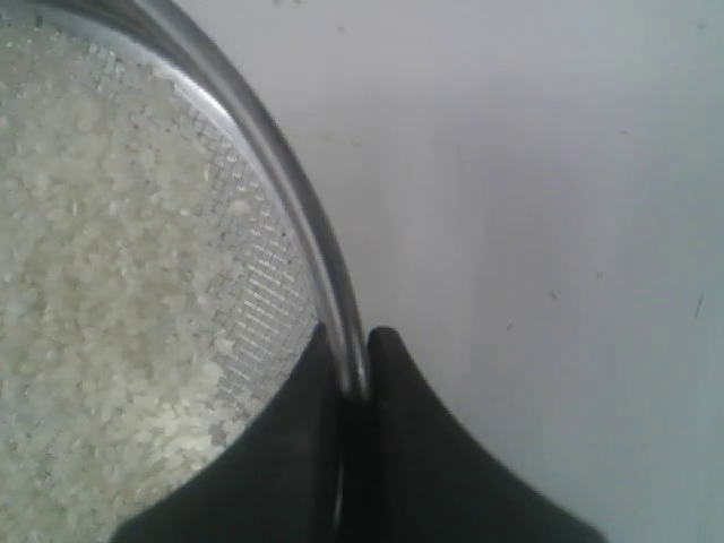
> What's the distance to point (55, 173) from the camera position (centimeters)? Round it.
approx. 14 centimeters
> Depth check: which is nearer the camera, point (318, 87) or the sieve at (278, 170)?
the sieve at (278, 170)
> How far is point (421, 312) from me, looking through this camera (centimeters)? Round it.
approx. 20 centimeters
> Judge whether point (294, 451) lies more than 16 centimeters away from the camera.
no
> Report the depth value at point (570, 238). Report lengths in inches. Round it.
approx. 8 inches
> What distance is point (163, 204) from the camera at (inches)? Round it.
approx. 5 inches
